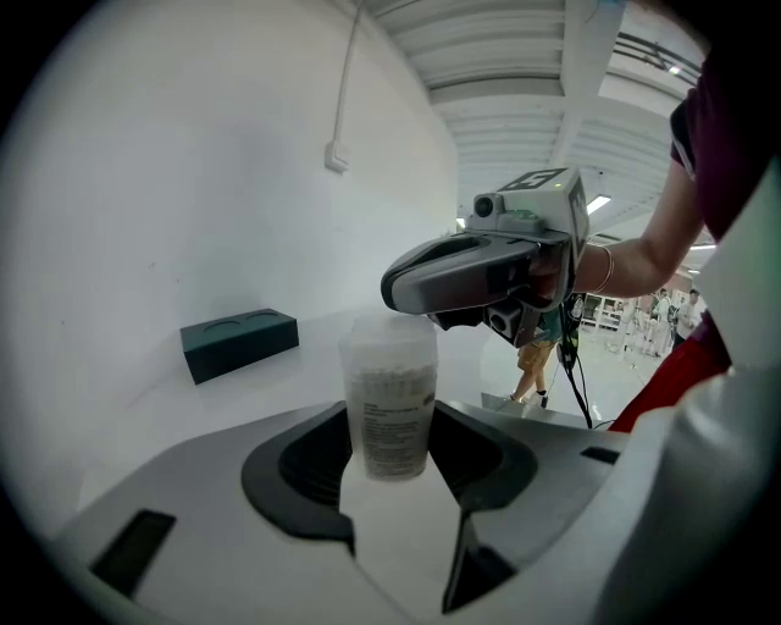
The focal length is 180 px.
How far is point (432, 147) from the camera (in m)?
1.190
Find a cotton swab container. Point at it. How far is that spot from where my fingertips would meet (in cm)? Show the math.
Where the fingertips would meet: pixel (402, 398), depth: about 11.0 cm
Cotton swab container: pixel (392, 404), depth: about 7.4 cm
Forward = object depth - fingertip depth = 7.4 - 11.0 = -3.6 cm
Right of the fingertips: about -0.7 cm
Down from the fingertips: about -1.5 cm
Distance = sqrt(forward^2 + right^2 + down^2) = sqrt((-3.6)^2 + (-0.7)^2 + (-1.5)^2) = 4.0 cm
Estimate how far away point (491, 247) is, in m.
0.112
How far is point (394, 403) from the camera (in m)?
0.074
